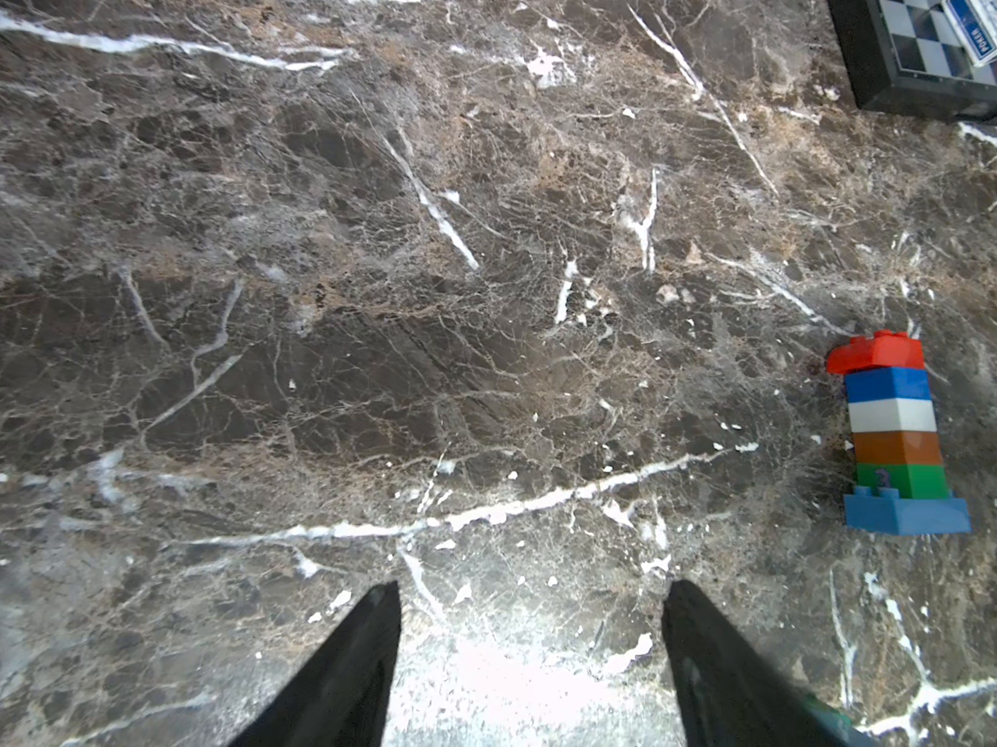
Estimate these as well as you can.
<question>Does reaching the blue brick near (x=883, y=382) mean moving the hand left or right?</question>
<answer>Right.</answer>
<question>Does reaching the green brick near (x=920, y=480) mean moving the hand left or right?</question>
<answer>Right.</answer>
<question>Can you tell how far the blue brick near (x=883, y=382) is from the camera? No need to be exact.</question>
<answer>27 cm.</answer>
